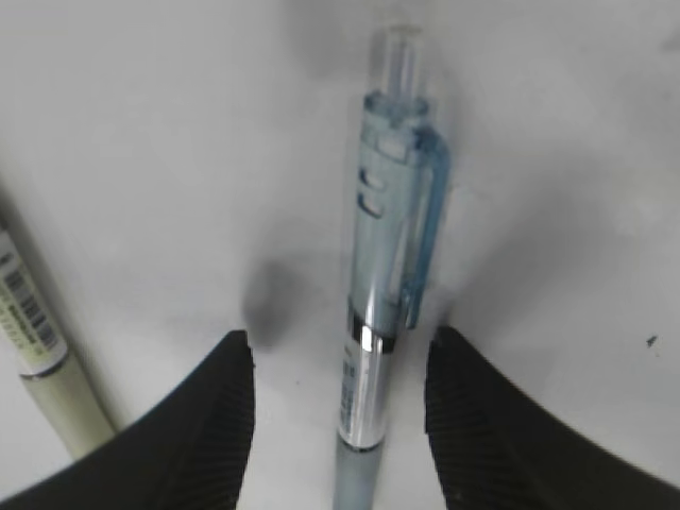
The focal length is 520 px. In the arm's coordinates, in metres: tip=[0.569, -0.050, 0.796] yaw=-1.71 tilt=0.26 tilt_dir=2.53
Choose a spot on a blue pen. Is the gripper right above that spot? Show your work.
Blue pen: at (381, 340)
Where the gripper would land: (336, 344)
Gap right in the image ≈ 0.010 m
Gap up in the image ≈ 0.008 m
Image right, in the arm's axes = (cos(yaw), sin(yaw)) = (cos(-1.71), sin(-1.71)) = (-0.139, -0.990)
Image up, in the arm's axes = (-sin(yaw), cos(yaw)) = (0.990, -0.139)
Move = gap right × image right + gap up × image up = 0.010 × (-0.139, -0.990) + 0.008 × (0.990, -0.139) = (0.007, -0.011) m
New position = tip + move = (0.569, -0.050) + (0.007, -0.011) = (0.576, -0.061) m
Distance to move = √(0.007² + (-0.011)²) = 0.013 m
Lined up (within 0.02 m)? 0.013 < 0.02, so yes
